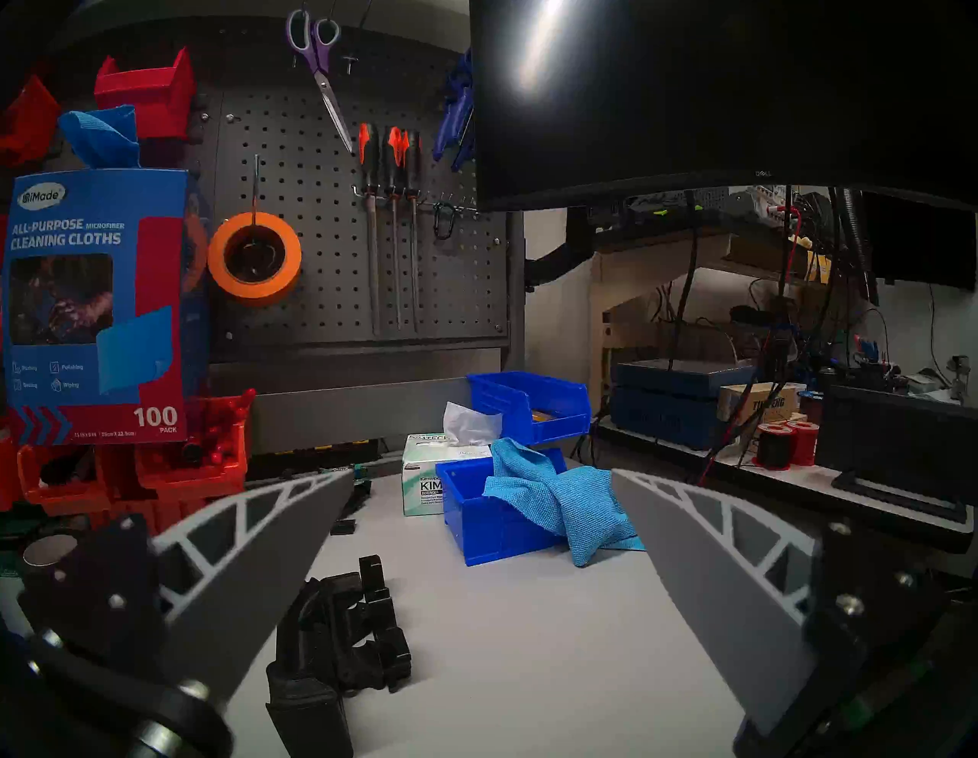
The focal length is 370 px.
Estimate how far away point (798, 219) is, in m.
0.64
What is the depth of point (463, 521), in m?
0.36
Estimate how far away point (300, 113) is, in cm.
47.7
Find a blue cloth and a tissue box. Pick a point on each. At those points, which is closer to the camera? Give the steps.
Blue cloth: pixel (572, 504), depth ≈ 36.2 cm
Tissue box: pixel (426, 451), depth ≈ 50.2 cm
Comparison: 36.2 < 50.2
Closer: blue cloth
